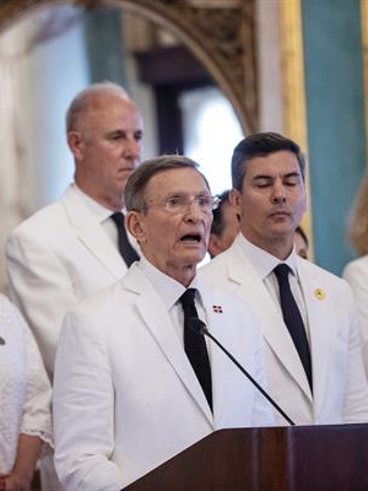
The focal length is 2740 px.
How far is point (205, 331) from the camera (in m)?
6.475
